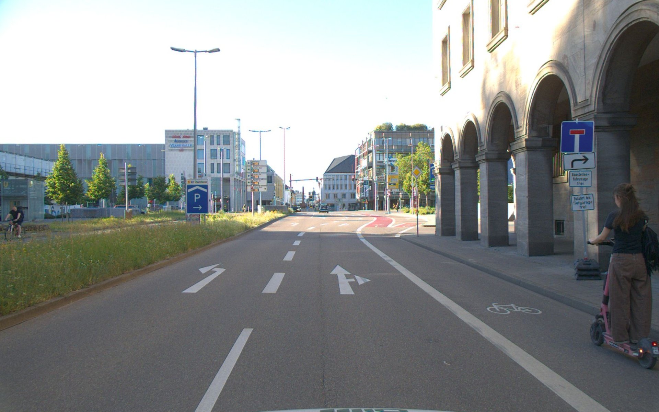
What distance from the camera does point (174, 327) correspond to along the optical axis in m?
6.95

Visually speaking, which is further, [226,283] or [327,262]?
[327,262]

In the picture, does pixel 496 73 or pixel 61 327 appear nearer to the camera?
pixel 61 327

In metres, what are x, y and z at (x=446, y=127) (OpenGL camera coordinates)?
(4.96, 3.16, -24.54)

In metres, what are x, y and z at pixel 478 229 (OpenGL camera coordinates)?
(5.81, -1.03, -22.45)

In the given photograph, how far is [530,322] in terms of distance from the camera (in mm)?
7550

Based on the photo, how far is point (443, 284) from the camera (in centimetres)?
1110

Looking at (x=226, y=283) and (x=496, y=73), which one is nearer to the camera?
(x=226, y=283)

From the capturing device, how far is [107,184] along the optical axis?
181 ft

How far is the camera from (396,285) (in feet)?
36.1

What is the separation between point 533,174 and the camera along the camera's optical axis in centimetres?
1528

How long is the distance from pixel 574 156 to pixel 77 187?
4438 centimetres

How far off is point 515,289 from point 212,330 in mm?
6078

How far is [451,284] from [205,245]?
10.6m

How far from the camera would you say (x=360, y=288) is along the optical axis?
10454 mm

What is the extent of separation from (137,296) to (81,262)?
146cm

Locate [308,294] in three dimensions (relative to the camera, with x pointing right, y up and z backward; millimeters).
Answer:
(-474, -1535, -9741)

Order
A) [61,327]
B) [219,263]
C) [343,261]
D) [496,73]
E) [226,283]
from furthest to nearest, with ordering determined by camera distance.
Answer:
[496,73] > [343,261] > [219,263] > [226,283] > [61,327]

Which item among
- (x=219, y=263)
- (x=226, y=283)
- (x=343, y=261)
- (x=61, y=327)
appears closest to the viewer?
(x=61, y=327)

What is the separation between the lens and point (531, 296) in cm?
967

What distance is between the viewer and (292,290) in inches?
402

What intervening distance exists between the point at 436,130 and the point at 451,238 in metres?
6.10

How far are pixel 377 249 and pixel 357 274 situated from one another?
25.4 feet
